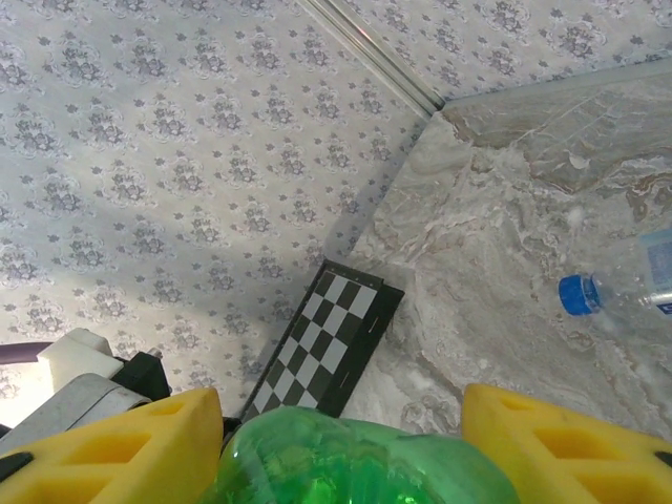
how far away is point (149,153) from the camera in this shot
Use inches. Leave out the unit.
24.0
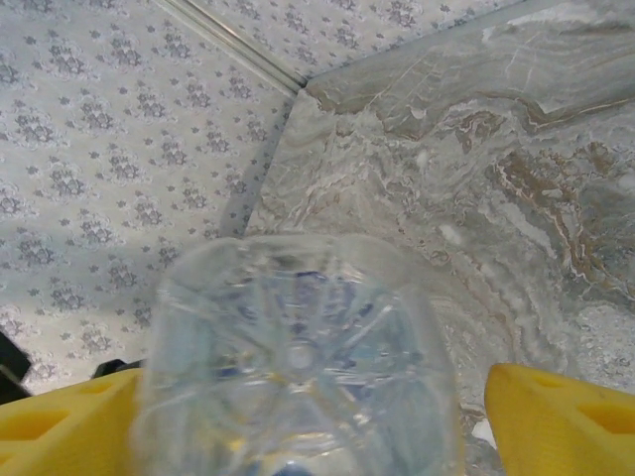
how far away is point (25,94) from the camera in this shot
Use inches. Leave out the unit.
21.8
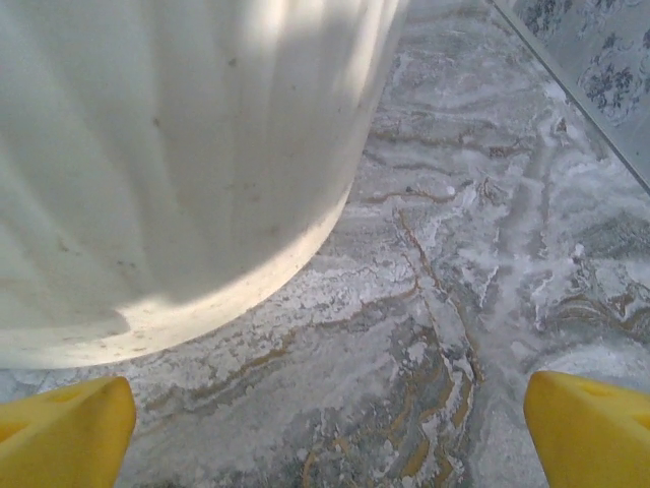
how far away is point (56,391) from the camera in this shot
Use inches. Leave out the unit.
3.2
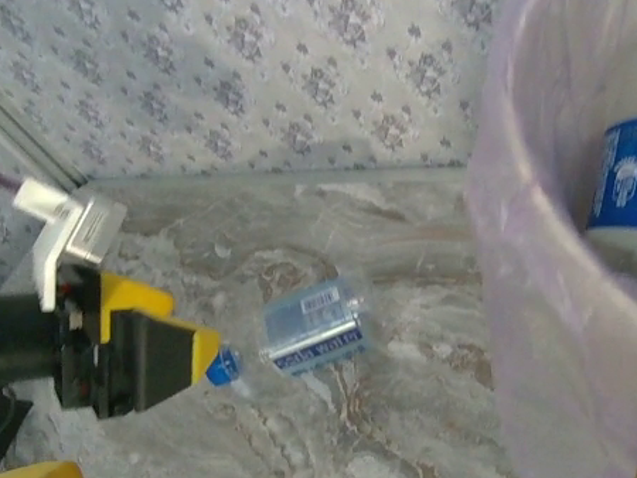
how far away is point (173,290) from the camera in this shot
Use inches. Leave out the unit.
24.5
